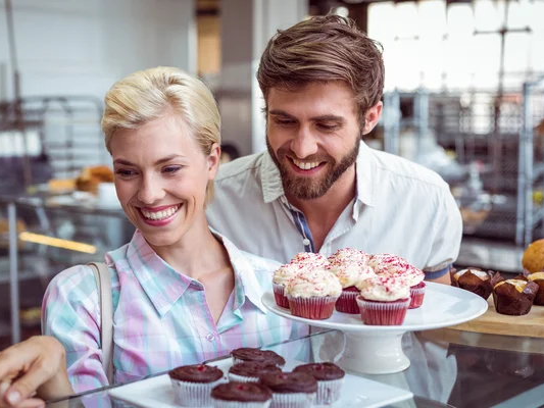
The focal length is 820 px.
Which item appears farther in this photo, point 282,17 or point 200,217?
point 282,17

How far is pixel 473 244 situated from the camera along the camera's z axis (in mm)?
5883

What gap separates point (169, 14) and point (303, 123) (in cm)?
510

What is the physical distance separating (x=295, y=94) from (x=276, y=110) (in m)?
0.07

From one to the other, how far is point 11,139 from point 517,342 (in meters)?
4.68

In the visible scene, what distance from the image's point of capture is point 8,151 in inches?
225

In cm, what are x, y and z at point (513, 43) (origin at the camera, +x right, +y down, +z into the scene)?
(248, -165, 843)

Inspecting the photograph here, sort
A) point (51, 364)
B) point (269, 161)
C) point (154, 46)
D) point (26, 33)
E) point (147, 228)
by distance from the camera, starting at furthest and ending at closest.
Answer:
1. point (154, 46)
2. point (26, 33)
3. point (269, 161)
4. point (147, 228)
5. point (51, 364)

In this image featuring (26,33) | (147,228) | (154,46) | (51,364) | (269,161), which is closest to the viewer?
(51,364)

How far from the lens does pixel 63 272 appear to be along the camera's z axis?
1607 mm

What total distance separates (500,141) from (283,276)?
192 inches

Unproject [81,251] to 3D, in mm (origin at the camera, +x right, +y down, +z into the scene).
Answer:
(-1212, 301, 5204)

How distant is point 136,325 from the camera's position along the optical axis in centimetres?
160

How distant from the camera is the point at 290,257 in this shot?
232cm

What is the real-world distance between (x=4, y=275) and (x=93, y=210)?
5.34ft

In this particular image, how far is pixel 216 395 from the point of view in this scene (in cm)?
114

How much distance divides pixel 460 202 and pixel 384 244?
3.77 metres

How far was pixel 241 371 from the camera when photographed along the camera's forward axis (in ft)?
3.99

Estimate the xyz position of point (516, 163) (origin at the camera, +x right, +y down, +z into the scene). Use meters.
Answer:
(1.83, -0.30, 6.14)

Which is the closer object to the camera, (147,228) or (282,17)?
(147,228)

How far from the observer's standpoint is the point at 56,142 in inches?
236

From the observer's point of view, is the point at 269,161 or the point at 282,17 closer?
the point at 269,161

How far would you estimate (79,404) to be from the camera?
4.04 feet
